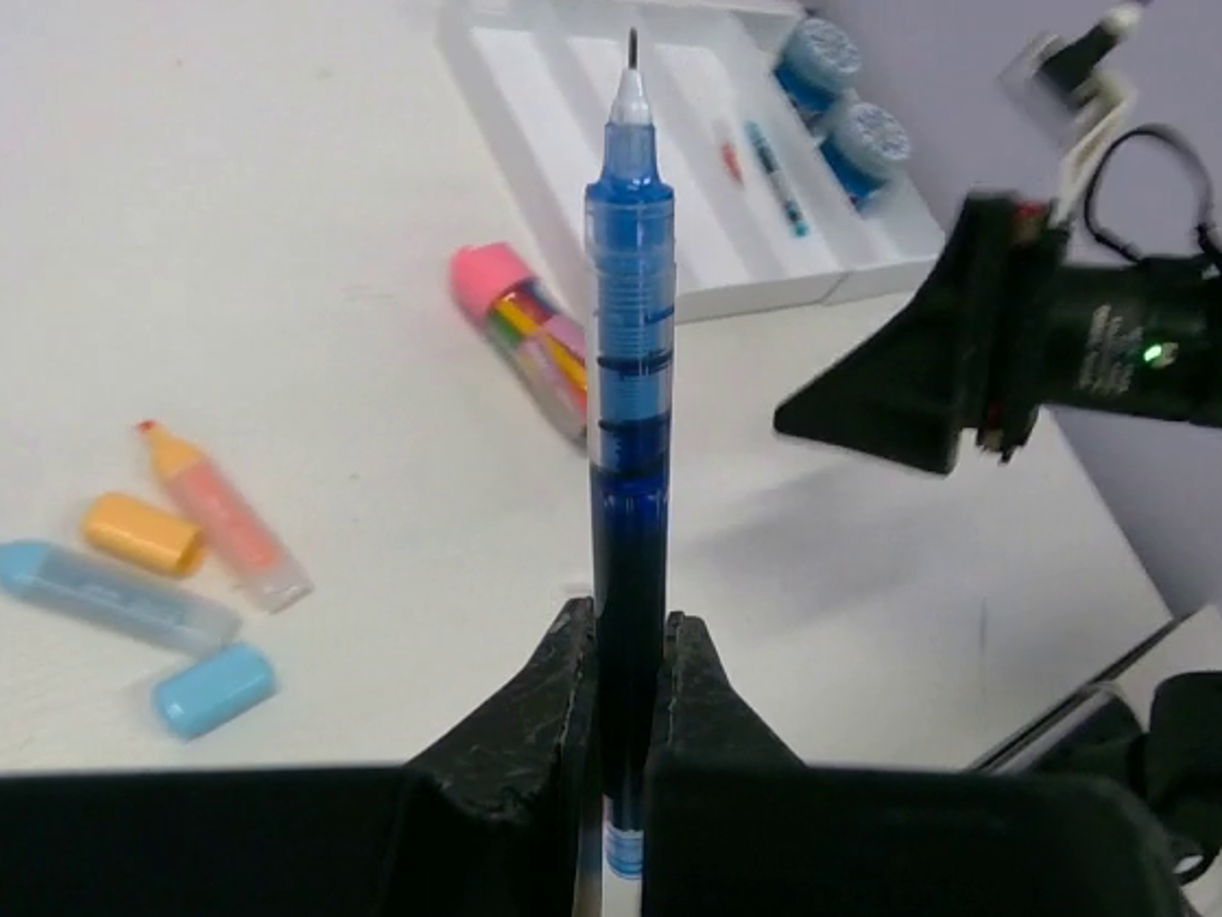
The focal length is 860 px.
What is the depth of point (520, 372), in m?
0.499
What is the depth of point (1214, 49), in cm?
63.6
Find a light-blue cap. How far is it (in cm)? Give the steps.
Position in the image: (197, 699)
Edge pixels: (201, 663), (230, 718)
Span in pixels = sqrt((230 - 201)**2 + (718 - 663)**2) = 62 px
True span ~ 2.6 cm
Depth = focal length * true span / span in pixels = 860 * 2.6 / 62 = 36.1 cm
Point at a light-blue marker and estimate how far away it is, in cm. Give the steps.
Position in the image: (51, 577)
Edge pixels: (95, 622), (113, 568)
Span in pixels = sqrt((113 - 95)**2 + (622 - 568)**2) = 57 px
True span ~ 2.2 cm
Depth = focal length * true span / span in pixels = 860 * 2.2 / 57 = 33.2 cm
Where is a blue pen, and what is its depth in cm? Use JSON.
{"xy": [627, 197], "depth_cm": 8.4}
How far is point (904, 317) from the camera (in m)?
0.319
